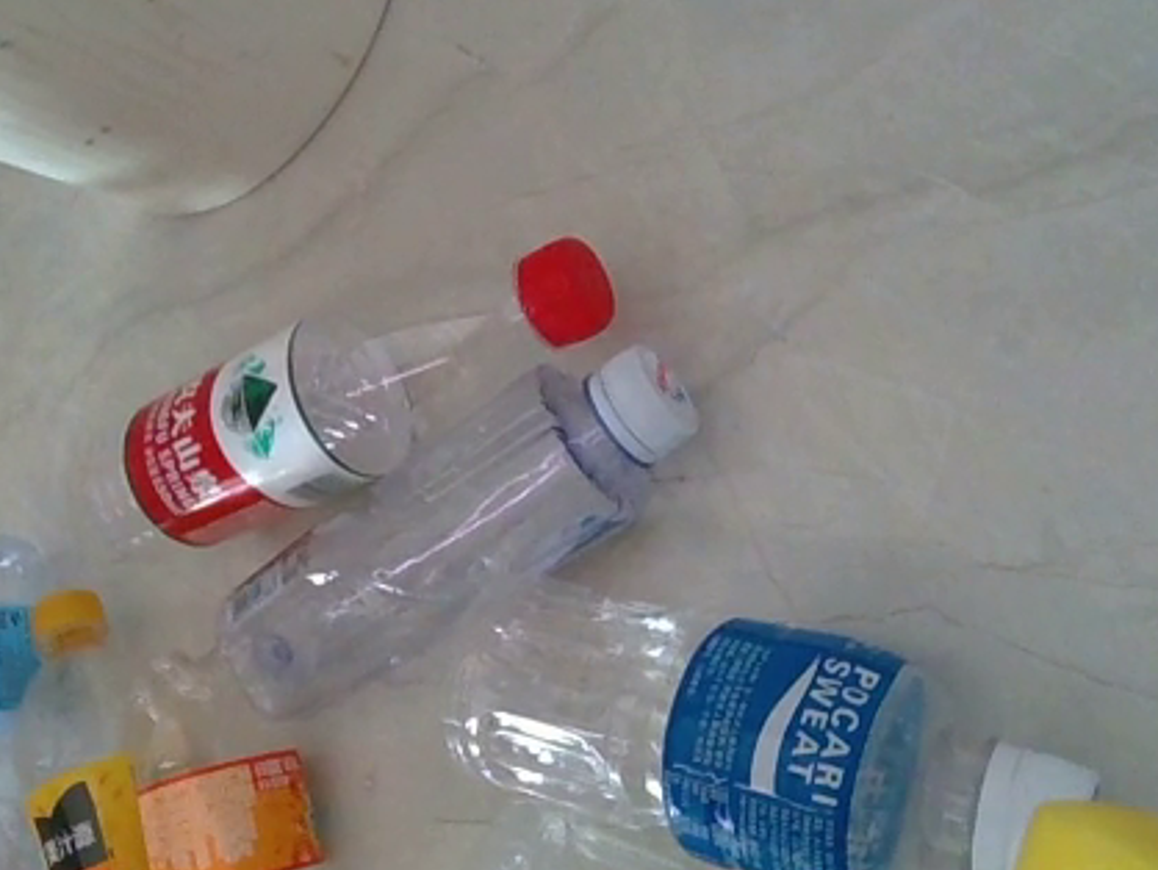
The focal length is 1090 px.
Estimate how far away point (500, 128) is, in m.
0.413
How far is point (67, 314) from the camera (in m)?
0.571
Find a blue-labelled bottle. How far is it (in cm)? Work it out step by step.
Location: (790, 755)
Opposite edges: (726, 864), (808, 632)
Apparent span = sqrt((808 - 726)**2 + (864 - 632)**2) = 246 px
Physical span ~ 6.0 cm
Depth = focal length * physical span / apparent span = 1090 * 6.0 / 246 = 26.6 cm
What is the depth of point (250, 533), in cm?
45.5
